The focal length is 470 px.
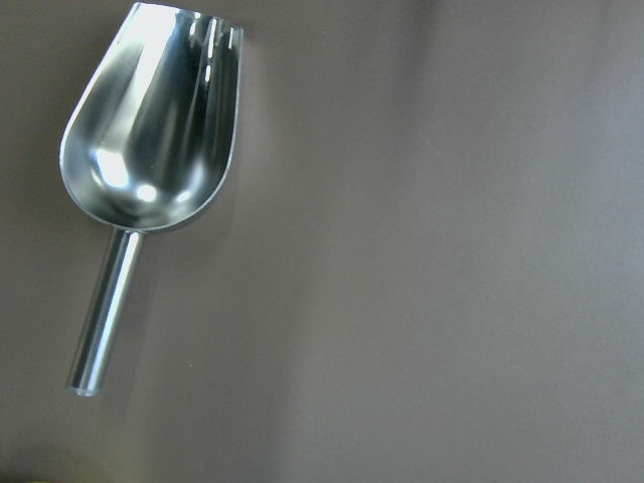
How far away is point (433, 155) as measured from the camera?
0.292 metres

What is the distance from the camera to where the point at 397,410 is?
300 mm

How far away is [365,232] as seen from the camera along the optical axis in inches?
11.67

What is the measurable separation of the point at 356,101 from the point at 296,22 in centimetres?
6.2

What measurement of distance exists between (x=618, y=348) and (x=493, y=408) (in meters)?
0.086

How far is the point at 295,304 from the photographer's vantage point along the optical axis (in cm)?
30.1

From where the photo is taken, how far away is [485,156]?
29.0 centimetres

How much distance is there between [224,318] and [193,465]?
0.101 m

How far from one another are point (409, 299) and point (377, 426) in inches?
3.34

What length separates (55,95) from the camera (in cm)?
30.4

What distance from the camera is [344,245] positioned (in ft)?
0.976

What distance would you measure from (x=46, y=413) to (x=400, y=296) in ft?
0.817

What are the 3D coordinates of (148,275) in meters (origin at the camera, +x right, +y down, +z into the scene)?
(-0.114, 0.023, 0.305)

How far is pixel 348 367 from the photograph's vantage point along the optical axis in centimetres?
30.1

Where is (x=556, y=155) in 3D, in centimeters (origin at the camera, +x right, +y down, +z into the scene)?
(14.5, -5.2, 28.8)

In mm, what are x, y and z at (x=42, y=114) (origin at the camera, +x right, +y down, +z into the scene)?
(-184, -83, 305)

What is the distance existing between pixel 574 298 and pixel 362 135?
0.167m

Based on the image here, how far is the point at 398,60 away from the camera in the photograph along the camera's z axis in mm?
290
